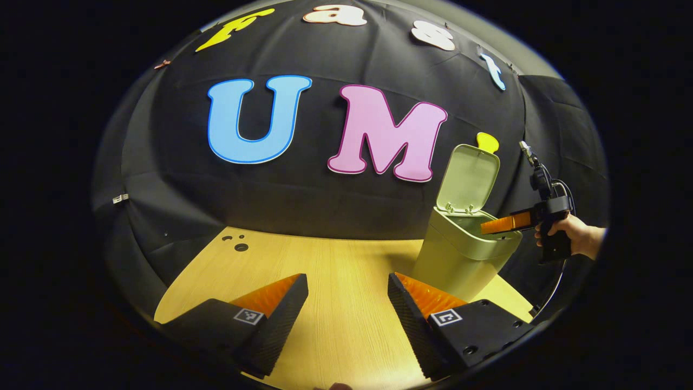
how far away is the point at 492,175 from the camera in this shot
The point at 492,175 appears at a camera distance of 374 mm.
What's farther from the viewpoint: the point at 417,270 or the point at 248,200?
Of the point at 417,270 and the point at 248,200, the camera is farther from the point at 248,200.
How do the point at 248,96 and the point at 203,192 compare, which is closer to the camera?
Comparing the point at 248,96 and the point at 203,192, the smaller distance from the camera belongs to the point at 248,96.
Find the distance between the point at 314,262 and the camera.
The estimated depth of the point at 314,262 from the camera is 504 mm.
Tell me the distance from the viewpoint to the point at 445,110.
Measured from the camera, the point at 445,110 is 450 mm away.
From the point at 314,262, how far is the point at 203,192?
The distance of the point at 314,262 from the point at 203,192 is about 473 mm.
